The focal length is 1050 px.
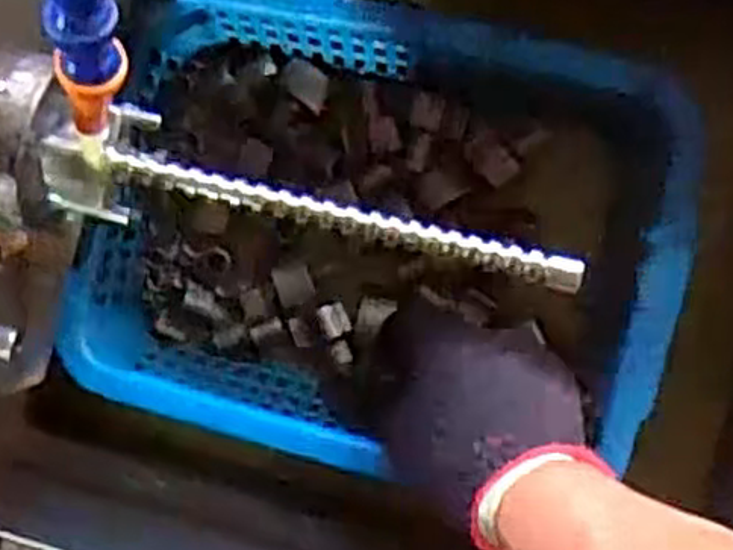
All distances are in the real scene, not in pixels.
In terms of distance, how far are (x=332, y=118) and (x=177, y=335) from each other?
0.17m

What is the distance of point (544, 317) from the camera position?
0.63 meters

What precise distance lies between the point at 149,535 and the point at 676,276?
316mm

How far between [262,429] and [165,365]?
9.2cm

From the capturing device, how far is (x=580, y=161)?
2.038 ft

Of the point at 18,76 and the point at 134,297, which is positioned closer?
the point at 18,76

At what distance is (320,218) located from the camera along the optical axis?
0.44 metres

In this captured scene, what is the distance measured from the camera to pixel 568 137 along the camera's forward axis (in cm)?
62.4

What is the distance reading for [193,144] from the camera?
648mm

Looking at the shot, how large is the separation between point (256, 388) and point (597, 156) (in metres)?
0.24

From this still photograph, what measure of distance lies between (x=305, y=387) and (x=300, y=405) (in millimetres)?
17

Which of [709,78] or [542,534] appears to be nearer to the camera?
[542,534]

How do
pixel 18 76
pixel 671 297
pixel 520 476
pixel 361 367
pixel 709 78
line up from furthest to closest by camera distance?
pixel 709 78, pixel 361 367, pixel 671 297, pixel 520 476, pixel 18 76

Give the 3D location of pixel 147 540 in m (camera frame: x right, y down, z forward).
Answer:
(-0.120, 0.145, 0.570)

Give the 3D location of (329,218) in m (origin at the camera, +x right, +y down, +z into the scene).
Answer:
(-0.016, -0.024, 0.441)

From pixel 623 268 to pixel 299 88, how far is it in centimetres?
22.1

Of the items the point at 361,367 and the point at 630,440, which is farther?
the point at 361,367

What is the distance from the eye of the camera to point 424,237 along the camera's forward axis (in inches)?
17.16

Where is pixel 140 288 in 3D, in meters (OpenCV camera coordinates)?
(-0.141, 0.009, 0.648)

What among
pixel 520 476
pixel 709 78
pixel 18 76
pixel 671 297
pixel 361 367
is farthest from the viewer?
pixel 709 78

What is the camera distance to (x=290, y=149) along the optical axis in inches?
25.59

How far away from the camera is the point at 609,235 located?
61.2 centimetres

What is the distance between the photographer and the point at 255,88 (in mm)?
647
